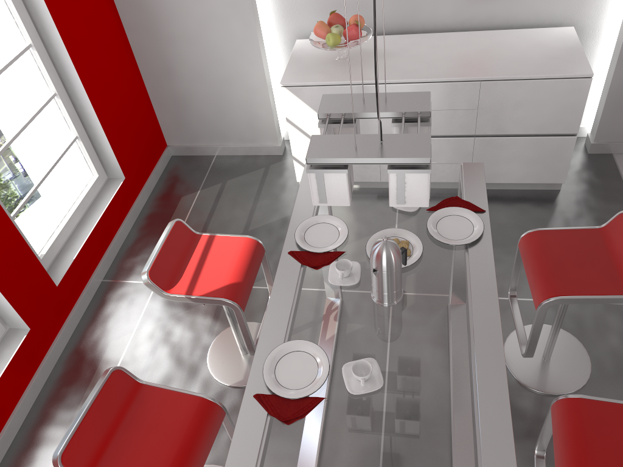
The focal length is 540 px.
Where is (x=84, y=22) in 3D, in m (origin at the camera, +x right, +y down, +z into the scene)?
(-1.40, -1.30, 3.32)

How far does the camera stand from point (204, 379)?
9.56ft

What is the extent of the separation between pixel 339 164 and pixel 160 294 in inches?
53.9

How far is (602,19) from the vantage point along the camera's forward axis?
3.44 metres

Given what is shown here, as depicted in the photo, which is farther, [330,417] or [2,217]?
[2,217]

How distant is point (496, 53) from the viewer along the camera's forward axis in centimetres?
329

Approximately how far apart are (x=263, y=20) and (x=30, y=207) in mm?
1982

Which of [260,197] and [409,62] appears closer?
[409,62]

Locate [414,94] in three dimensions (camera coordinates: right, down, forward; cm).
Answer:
(28, -38, 146)

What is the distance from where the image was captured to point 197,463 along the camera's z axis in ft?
6.14

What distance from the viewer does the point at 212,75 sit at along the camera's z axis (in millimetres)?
3919

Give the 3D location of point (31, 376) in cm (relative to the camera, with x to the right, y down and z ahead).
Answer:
(-152, 78, 294)

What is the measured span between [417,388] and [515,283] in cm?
124

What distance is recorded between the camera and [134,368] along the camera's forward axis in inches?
119

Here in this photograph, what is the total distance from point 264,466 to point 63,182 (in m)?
2.51

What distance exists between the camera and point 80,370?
10.0ft

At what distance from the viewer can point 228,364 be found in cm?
295

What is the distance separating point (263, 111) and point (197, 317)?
5.52 ft

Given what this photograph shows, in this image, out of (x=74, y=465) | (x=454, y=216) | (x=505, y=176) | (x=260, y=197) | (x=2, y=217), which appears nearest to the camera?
(x=74, y=465)

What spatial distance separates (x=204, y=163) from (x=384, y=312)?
2872 mm

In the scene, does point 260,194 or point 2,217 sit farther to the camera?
point 260,194

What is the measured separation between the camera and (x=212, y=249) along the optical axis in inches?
101

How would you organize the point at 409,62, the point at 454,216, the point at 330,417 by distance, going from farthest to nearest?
1. the point at 409,62
2. the point at 454,216
3. the point at 330,417
